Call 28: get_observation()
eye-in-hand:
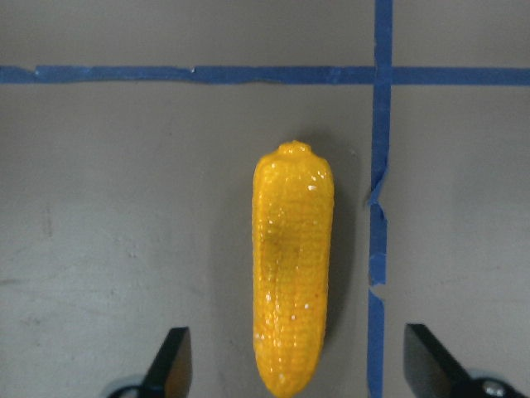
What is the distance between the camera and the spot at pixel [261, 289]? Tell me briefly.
The camera is 19.0 cm from the spot at pixel [261, 289].
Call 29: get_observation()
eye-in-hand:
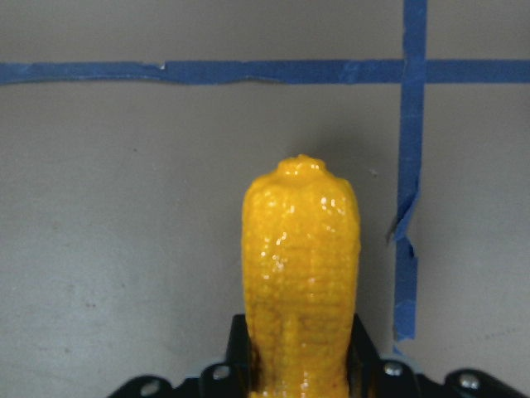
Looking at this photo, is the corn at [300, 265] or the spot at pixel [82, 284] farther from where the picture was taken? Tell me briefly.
The spot at pixel [82, 284] sits farther back.
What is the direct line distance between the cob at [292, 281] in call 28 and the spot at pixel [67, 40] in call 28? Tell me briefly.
17.6 cm or so.
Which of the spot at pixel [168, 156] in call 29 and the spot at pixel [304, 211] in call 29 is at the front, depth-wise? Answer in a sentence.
It looks like the spot at pixel [304, 211] in call 29 is nearer.
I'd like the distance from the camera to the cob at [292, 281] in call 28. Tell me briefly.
18.5 cm.
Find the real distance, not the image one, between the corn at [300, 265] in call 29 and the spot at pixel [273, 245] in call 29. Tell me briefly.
I'd say 1.1 cm.
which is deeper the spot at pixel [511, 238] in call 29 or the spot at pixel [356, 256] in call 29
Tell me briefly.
The spot at pixel [511, 238] in call 29 is further away.
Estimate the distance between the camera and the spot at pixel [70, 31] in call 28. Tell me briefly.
20.7 cm, roughly.
